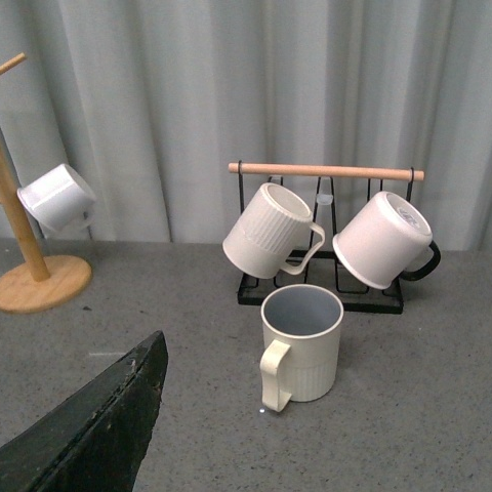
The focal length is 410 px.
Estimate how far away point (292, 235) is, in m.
0.490
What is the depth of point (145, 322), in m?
0.532
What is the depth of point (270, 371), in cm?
37.2
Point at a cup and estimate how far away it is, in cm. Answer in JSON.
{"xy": [302, 313], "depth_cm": 45.8}
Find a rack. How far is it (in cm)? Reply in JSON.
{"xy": [325, 271], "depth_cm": 63.5}
